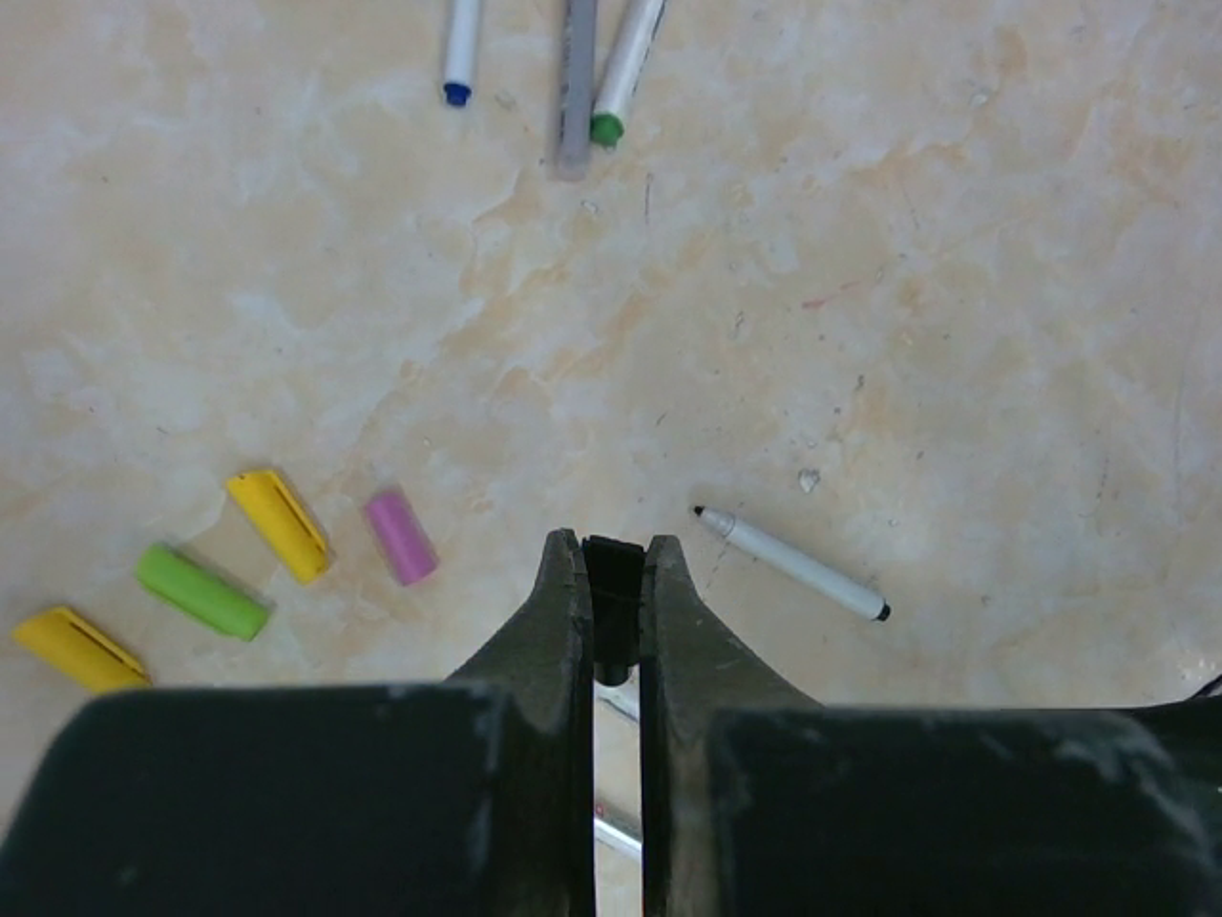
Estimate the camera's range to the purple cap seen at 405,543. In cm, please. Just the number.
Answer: 24.7
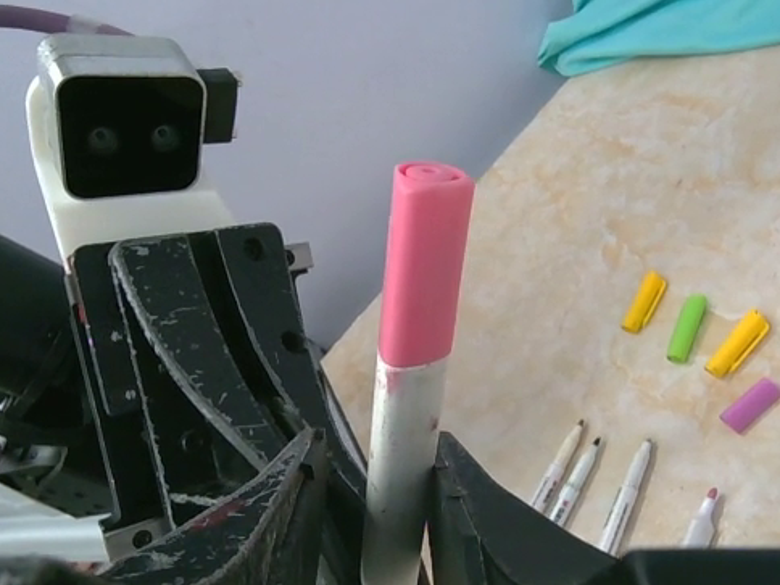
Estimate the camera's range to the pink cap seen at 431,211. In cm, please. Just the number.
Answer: 8.8
